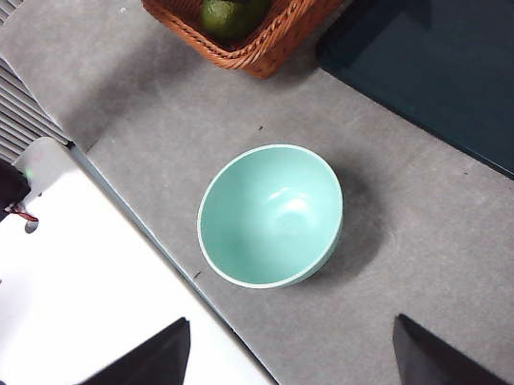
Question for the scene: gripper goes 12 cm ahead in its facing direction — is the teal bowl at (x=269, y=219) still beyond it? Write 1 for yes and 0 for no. 1
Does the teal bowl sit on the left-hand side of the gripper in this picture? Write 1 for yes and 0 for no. 1
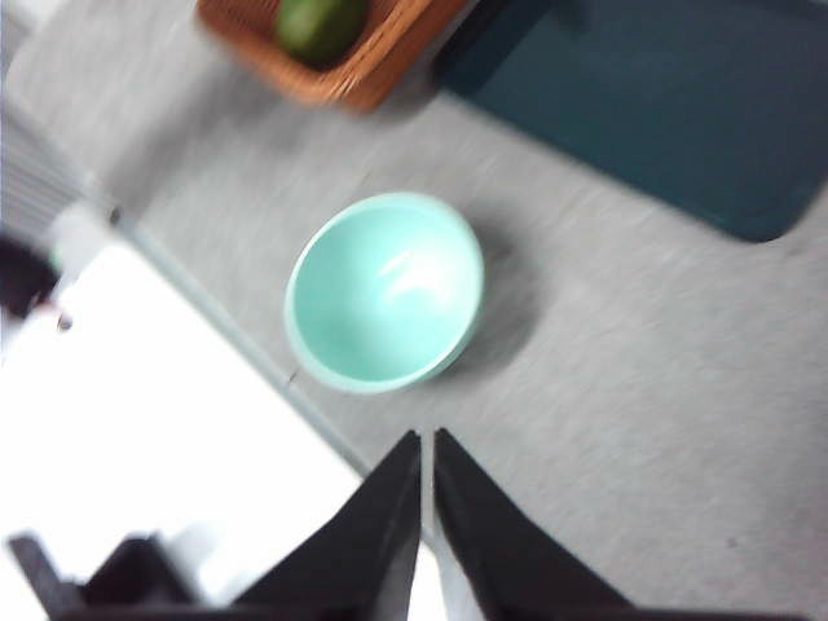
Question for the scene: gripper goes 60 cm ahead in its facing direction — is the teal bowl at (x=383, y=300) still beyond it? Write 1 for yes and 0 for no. 0
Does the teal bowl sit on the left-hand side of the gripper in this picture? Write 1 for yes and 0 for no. 1
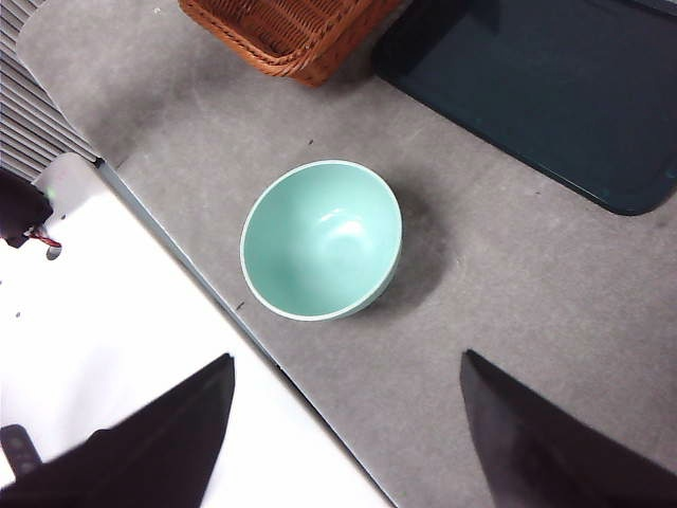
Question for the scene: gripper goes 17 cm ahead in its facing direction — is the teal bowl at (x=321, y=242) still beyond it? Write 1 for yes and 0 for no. 1
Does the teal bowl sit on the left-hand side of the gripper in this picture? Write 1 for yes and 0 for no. 1
